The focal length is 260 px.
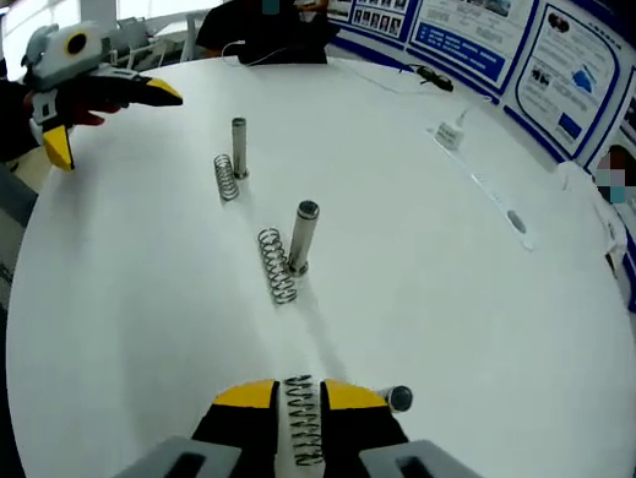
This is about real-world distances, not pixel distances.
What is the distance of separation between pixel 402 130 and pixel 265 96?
0.219 meters

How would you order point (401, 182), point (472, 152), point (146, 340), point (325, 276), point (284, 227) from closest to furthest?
point (146, 340)
point (325, 276)
point (284, 227)
point (401, 182)
point (472, 152)

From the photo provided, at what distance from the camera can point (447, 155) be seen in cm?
34.9

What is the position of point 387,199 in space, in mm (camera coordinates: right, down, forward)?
(68, -39, 242)

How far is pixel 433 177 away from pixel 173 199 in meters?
0.286

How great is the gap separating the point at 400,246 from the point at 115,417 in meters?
0.240

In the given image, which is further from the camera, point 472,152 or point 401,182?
point 472,152

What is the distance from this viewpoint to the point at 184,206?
190 millimetres

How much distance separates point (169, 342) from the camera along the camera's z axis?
12.5 cm

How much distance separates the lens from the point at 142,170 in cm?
20.9

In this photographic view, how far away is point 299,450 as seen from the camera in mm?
103

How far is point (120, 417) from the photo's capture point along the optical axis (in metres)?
0.087

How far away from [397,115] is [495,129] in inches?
19.25

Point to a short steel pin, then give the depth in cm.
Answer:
(397, 396), 8.2 cm

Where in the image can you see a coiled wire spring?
(299,436)

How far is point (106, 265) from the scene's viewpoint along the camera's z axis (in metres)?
0.143

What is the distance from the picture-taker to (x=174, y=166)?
0.722ft

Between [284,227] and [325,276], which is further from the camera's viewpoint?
[284,227]

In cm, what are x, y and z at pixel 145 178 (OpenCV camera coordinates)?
(-16.4, -6.2, 20.3)
